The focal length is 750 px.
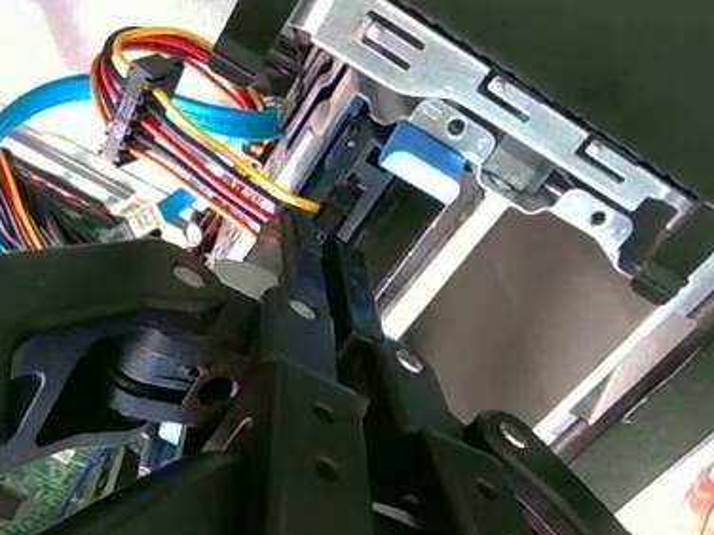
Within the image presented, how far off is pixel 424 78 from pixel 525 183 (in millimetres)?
37

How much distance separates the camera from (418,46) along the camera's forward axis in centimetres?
13.3

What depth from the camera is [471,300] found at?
0.961ft

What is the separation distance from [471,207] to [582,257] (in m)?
0.081

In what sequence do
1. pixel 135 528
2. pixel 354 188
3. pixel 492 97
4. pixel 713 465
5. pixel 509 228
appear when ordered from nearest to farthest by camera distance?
pixel 135 528 → pixel 492 97 → pixel 354 188 → pixel 509 228 → pixel 713 465

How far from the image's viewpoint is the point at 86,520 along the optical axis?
69 millimetres

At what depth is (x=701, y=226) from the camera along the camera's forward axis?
0.496 feet

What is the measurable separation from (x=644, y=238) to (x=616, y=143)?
2.7cm

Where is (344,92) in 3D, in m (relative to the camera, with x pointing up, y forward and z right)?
(0.039, 0.171, -0.003)

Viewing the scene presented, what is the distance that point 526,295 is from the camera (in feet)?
0.833

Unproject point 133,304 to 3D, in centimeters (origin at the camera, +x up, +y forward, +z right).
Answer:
(-0.5, 9.8, -3.0)

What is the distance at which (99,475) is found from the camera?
1.141ft

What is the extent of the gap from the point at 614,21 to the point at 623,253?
0.052m

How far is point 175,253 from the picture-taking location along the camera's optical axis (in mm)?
114

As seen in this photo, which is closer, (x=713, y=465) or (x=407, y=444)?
(x=407, y=444)

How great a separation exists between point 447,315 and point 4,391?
0.246 metres

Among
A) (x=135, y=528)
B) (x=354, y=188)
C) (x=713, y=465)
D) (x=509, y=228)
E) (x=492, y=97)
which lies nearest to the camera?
(x=135, y=528)

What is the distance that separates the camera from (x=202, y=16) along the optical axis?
291mm

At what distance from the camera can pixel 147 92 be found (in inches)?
6.04

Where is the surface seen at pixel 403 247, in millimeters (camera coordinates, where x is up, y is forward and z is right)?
(4, 170, 10)

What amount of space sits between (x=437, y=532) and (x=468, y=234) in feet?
0.284

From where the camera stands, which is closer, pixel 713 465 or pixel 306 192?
pixel 306 192

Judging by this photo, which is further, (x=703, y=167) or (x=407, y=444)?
(x=703, y=167)
